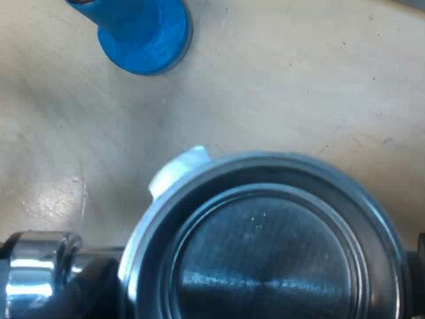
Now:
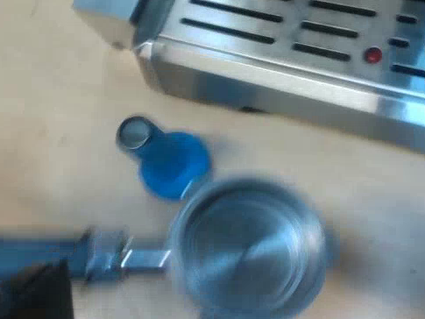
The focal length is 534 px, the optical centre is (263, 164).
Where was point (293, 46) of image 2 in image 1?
out of view
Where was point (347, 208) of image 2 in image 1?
[366, 94]
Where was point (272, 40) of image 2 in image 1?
out of view
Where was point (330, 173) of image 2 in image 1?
[348, 48]
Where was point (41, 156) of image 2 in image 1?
out of view
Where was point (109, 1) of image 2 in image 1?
out of view
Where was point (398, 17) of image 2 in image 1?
out of view
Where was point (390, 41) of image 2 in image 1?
out of view
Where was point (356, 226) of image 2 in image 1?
[375, 118]
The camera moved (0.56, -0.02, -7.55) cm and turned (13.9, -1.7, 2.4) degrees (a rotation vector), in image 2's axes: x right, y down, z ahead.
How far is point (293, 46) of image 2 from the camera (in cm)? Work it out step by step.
Same point in image 1: out of view, so can't triangulate
Depth by eye ≈ 32.6 cm
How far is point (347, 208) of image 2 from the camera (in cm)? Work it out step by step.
Same point in image 1: (366, 94)
Lens distortion: small
With the camera's turn undone = (366, 94) rotated by (-13.9, 1.7, -2.4) degrees = (382, 220)
Parallax in x = 382 − 347 = 35 px
Pixels from centre = 382 − 263 = 119 px
Depth = (focal length × move right − pixels from centre × move ahead) / parallax = (534 × 0.56 − 119 × (-7.55)) / 35 = (299.04 − (-898.45)) / 35 = 1197.49 / 35 = 34.2 cm
